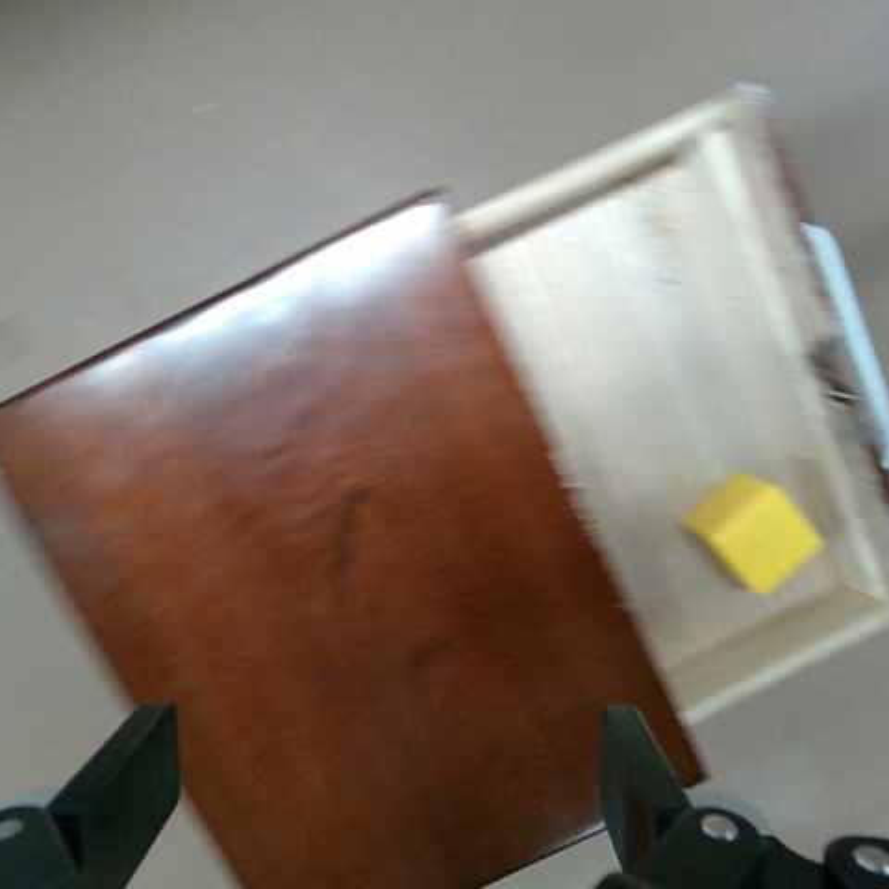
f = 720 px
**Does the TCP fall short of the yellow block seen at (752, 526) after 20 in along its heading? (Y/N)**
N.

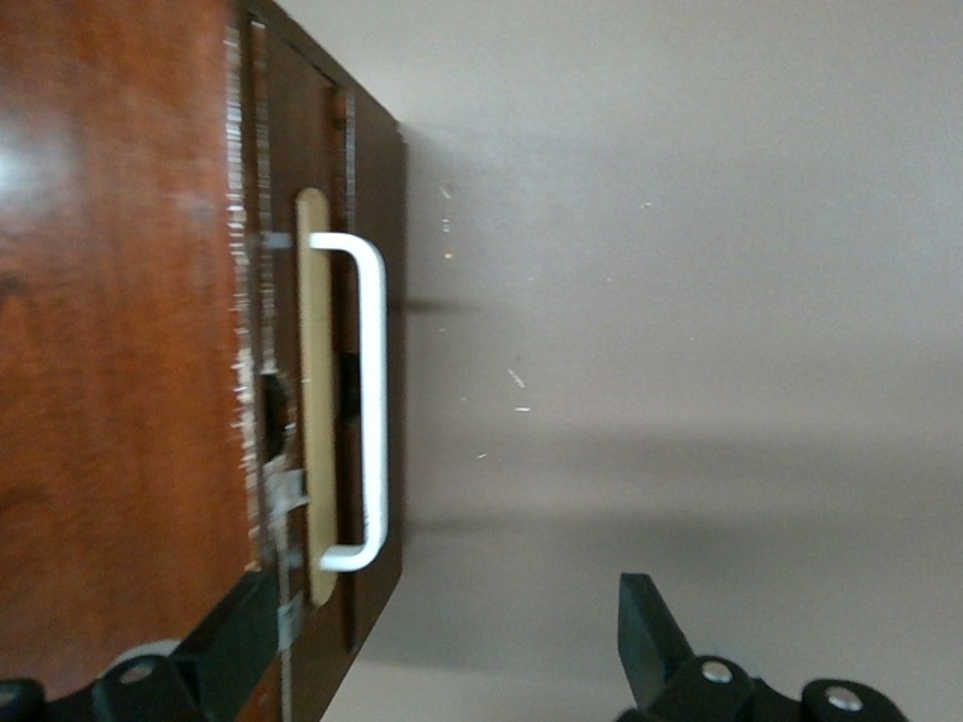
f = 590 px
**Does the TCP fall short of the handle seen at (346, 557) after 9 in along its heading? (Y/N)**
N.

